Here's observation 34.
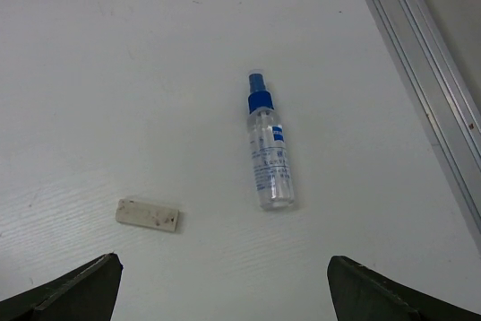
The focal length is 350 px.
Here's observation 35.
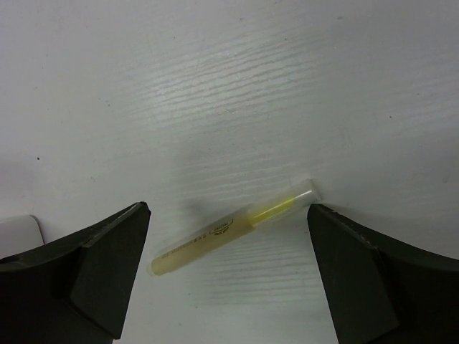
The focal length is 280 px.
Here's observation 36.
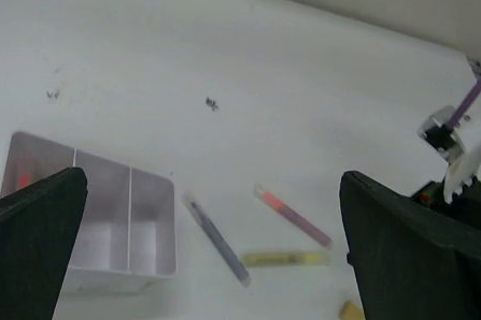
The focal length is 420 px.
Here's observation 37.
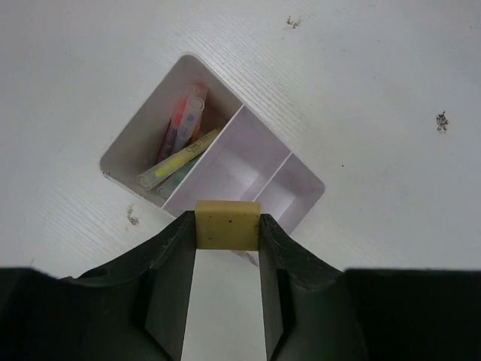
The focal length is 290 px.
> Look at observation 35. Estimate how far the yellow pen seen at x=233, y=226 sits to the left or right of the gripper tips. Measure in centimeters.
0.4 cm right
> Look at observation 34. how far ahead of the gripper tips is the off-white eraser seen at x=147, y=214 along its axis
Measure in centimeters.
around 12.0 cm
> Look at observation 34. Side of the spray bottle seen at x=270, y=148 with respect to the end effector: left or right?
right
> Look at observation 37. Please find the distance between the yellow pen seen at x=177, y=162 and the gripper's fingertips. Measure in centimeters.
around 9.2 cm
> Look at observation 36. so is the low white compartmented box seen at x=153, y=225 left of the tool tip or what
yes
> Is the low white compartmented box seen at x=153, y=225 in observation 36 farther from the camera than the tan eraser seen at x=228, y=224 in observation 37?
yes
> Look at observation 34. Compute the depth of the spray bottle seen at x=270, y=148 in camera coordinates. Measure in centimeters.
around 30.9 cm
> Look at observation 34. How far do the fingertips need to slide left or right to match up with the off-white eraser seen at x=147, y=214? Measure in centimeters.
6.5 cm left
